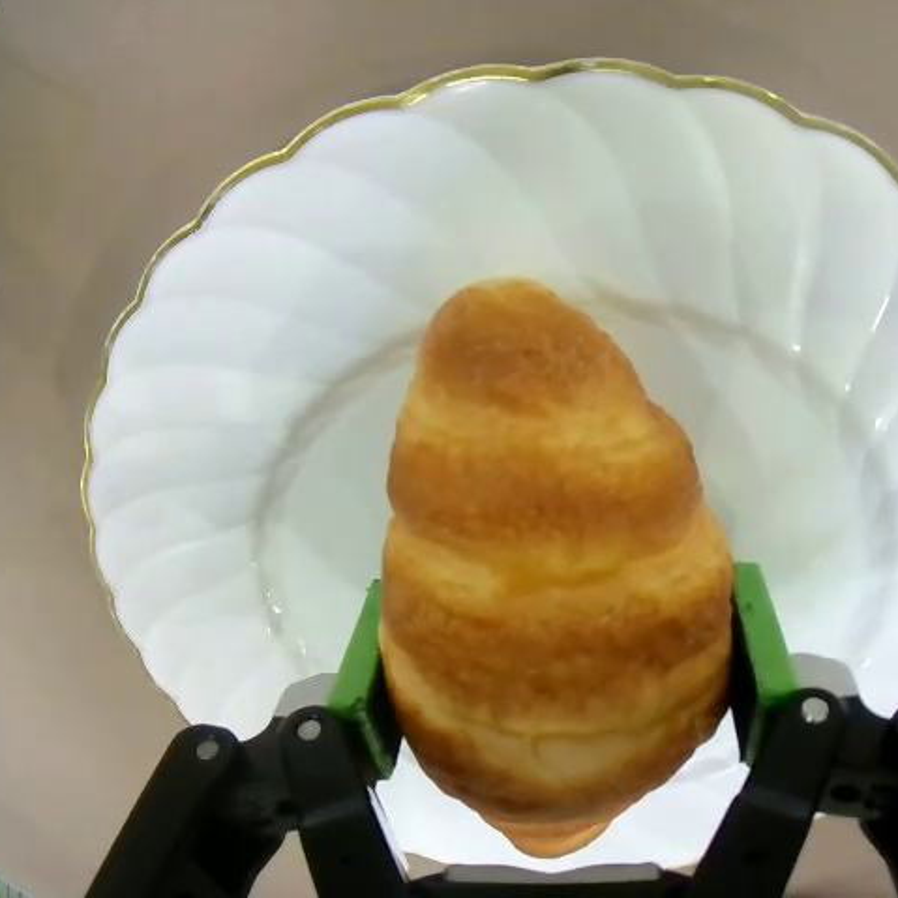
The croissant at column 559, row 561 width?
57 millimeters

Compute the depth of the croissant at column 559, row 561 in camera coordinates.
98 millimeters

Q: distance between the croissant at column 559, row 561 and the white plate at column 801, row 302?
62 millimeters

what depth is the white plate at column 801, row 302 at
111 millimeters

